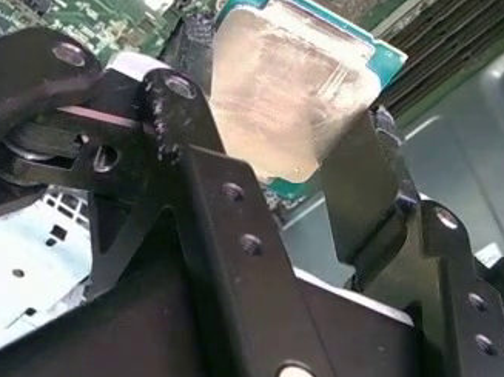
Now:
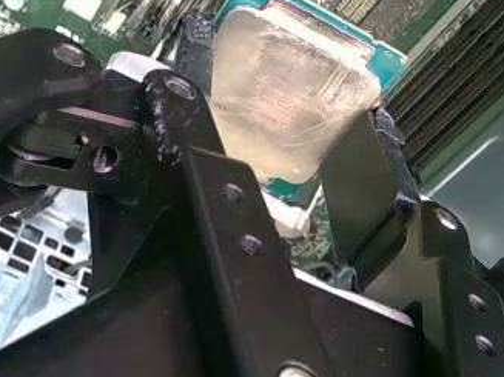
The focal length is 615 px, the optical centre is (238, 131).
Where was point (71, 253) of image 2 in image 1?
hidden
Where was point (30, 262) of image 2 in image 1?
out of view
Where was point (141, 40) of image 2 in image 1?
out of view
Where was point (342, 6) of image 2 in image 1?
out of view
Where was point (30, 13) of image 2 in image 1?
out of view
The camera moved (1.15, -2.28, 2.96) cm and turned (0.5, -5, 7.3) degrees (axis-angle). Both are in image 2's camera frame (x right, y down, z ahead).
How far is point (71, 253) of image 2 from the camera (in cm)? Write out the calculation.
In image 1: hidden, so can't triangulate
Depth ≈ 34.3 cm
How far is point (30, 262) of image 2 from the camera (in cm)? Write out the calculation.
In image 1: out of view, so can't triangulate
Depth ≈ 32.2 cm
